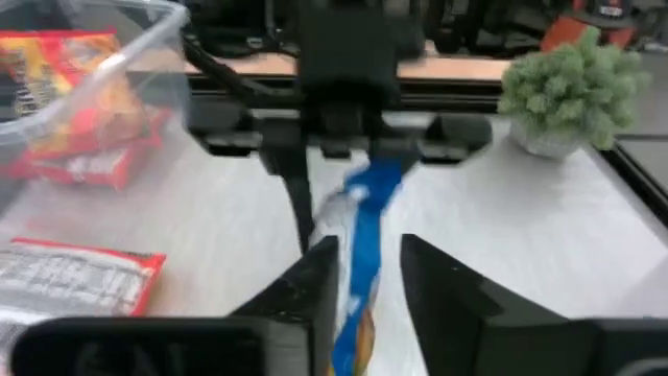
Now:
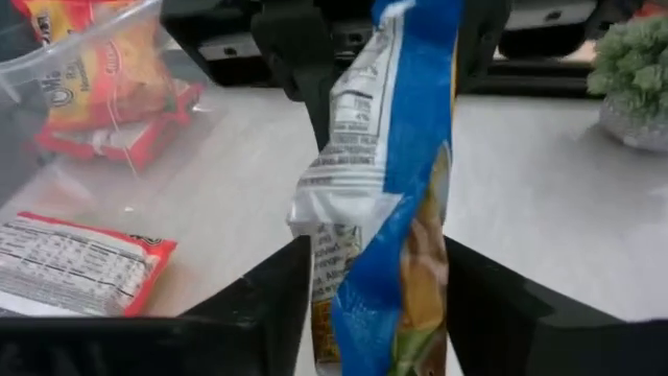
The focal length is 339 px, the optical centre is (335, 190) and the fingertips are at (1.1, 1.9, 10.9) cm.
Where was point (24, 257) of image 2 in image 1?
[29, 279]
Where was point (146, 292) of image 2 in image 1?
[144, 300]
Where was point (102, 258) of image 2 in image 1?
[102, 274]
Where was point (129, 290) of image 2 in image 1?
[130, 300]
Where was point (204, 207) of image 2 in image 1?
[184, 222]
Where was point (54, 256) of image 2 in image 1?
[57, 276]
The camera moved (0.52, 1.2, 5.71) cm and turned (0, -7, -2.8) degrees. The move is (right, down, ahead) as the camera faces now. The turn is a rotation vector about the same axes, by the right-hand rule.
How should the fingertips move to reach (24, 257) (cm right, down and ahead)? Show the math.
Same point in image 1: (29, 279)
Lens distortion: small
Corrected for the turn = (29, 279) rotated by (0, 7, 2.8) degrees = (94, 258)
Parallax in x = 94 − 24 = 70 px
Pixels from centre = 94 − 335 = -241 px
Depth = (focal length × move right − pixels from centre × move ahead) ÷ parallax = (339 × 0.52 − (-241) × 5.71) ÷ 70 = (176.28 − (-1376.11)) ÷ 70 = 1552.39 ÷ 70 = 22.2 cm
Right of the camera ≈ -20.6 cm
Down from the camera ≈ 4.5 cm
From the fingertips = (right, down, depth) − fingertips = (-20.6, 4.5, 22.2) − (1.1, 1.9, 10.9) = (-21.7, 2.6, 11.3) cm
Between the fingers? no
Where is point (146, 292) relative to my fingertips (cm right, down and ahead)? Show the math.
Same point in image 1: (144, 300)
Lens distortion: small
Corrected for the turn = (144, 300) rotated by (0, 7, 2.8) degrees = (191, 286)
Parallax in x = 191 − 146 = 45 px
Pixels from centre = 191 − 335 = -144 px
Depth = (focal length × move right − pixels from centre × move ahead) ÷ parallax = (339 × 0.52 − (-144) × 5.71) ÷ 45 = (176.28 − (-822.24)) ÷ 45 = 998.52 ÷ 45 = 22.2 cm
Right of the camera ≈ -12.5 cm
Down from the camera ≈ 6.8 cm
From the fingertips = (right, down, depth) − fingertips = (-12.5, 6.8, 22.2) − (1.1, 1.9, 10.9) = (-13.6, 4.9, 11.3) cm
Between the fingers? no
